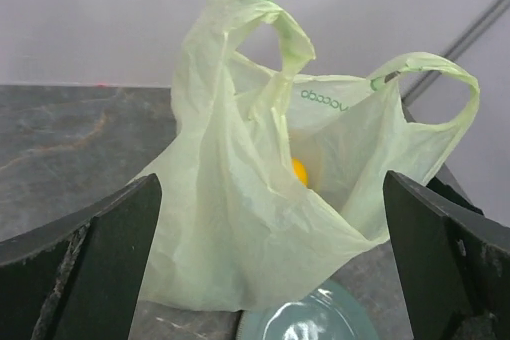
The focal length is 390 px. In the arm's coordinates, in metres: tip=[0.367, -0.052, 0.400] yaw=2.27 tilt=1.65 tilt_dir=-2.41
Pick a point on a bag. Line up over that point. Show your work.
Bag: at (248, 238)
Spot straight below the gripper: below the picture
Gap right in the picture ≈ 0.071 m
Gap up in the picture ≈ 0.108 m
Picture right, in the arm's axes = (cos(yaw), sin(yaw)) = (cos(2.27), sin(2.27)) = (-0.644, 0.765)
Picture up, in the arm's axes = (-sin(yaw), cos(yaw)) = (-0.765, -0.644)
Move = gap right · picture right + gap up · picture up = 0.071 · (-0.644, 0.765) + 0.108 · (-0.765, -0.644) = (-0.128, -0.015) m
New position = tip + move = (0.367, -0.052) + (-0.128, -0.015) = (0.239, -0.067) m
Distance to move = √((-0.128)² + (-0.015)²) = 0.129 m
Lined up before the move (within 0.02 m)? 0.129 ≥ 0.02, so no
